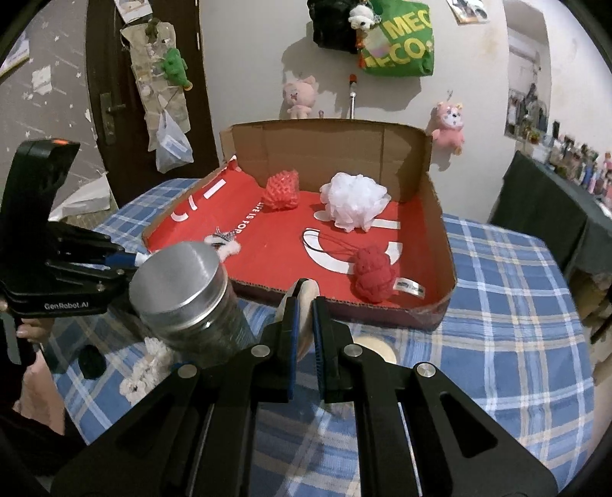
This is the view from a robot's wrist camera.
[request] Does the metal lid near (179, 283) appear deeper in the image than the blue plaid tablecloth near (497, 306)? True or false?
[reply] false
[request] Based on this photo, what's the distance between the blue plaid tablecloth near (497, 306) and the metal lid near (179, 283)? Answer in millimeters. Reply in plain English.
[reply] A string stretched from the blue plaid tablecloth near (497, 306) to the metal lid near (179, 283) would measure 313 mm.
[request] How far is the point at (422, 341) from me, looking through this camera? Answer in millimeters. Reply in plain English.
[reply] From the viewpoint of this photo, the point at (422, 341) is 191 mm away.
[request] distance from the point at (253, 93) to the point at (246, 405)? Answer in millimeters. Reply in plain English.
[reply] The real-world distance between the point at (253, 93) and the point at (246, 405) is approximately 1477 mm.
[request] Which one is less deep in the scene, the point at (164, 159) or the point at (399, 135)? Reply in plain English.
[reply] From the camera's viewpoint, the closer of the point at (164, 159) and the point at (399, 135) is the point at (399, 135).
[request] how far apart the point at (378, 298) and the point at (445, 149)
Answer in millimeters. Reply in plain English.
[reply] A straight line from the point at (378, 298) to the point at (445, 149) would be 1126 mm long.
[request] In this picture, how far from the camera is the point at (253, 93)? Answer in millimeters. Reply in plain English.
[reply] Measured from the camera, the point at (253, 93) is 1162 mm away.
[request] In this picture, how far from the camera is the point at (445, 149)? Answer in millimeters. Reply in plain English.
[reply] From the viewpoint of this photo, the point at (445, 149) is 976 mm away.
